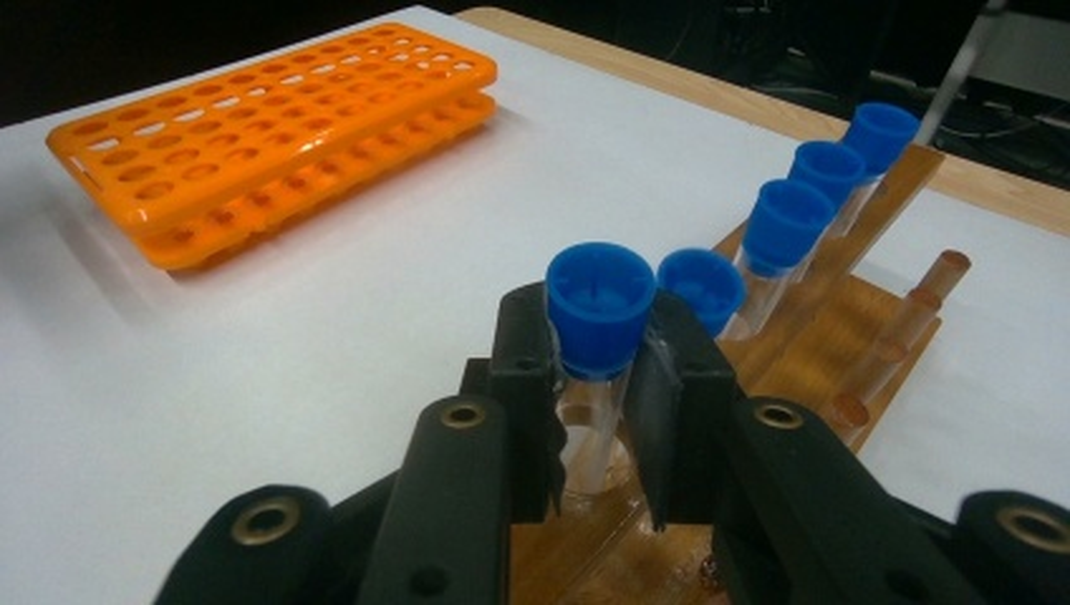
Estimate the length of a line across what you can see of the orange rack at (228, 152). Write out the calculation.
Real size ~ 23.6 cm
Opposite edges: (100, 204), (496, 77)
Size in the image = sqrt((496 - 100)**2 + (204 - 77)**2) = 416 px
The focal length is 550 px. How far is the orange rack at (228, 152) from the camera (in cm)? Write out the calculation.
Distance from the camera = focal length * real size / size in the image = 550 * 23.6 / 416 = 31.2 cm
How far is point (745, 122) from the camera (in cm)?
40.6
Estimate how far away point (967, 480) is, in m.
0.207
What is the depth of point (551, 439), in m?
0.081
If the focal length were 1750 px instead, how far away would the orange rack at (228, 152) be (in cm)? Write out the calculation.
Distance from the camera = focal length * real size / size in the image = 1750 * 23.6 / 416 = 99.3 cm
